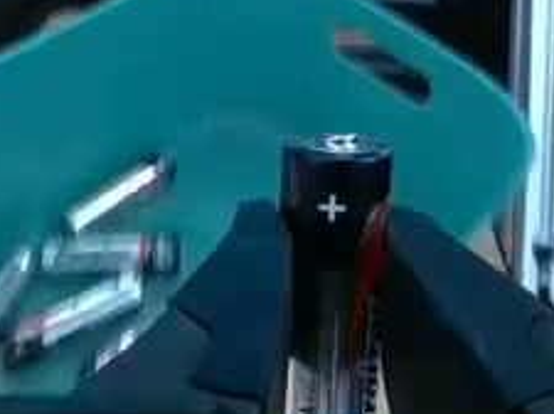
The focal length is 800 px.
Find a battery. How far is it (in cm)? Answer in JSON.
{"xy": [94, 252], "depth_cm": 26.4}
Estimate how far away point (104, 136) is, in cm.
28.2
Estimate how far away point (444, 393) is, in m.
0.074
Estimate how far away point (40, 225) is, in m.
0.274
